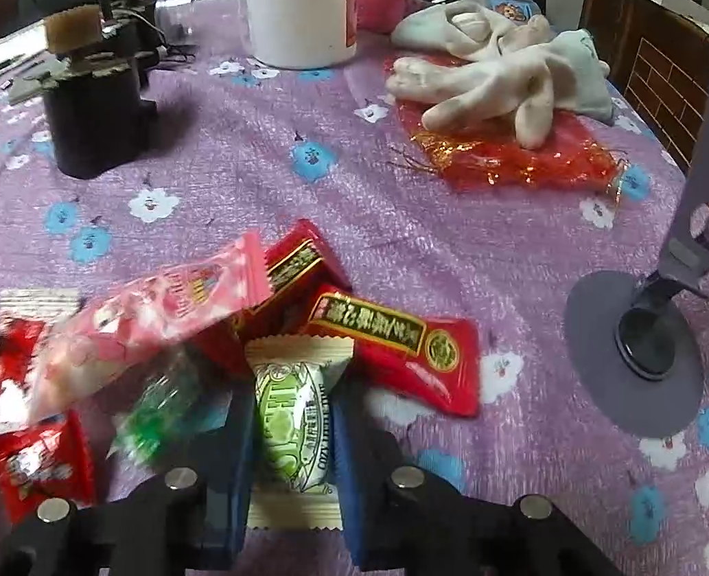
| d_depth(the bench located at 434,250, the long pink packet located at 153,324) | 5.9 cm |
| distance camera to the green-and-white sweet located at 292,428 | 10.3 cm |
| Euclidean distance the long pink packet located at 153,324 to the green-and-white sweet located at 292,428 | 4.5 cm |
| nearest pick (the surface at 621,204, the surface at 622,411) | the surface at 622,411 |
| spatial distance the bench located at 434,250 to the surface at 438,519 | 10.7 cm |
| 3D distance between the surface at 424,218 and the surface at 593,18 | 142.0 cm |
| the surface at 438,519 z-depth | 6.7 cm |
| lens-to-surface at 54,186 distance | 18.6 cm |
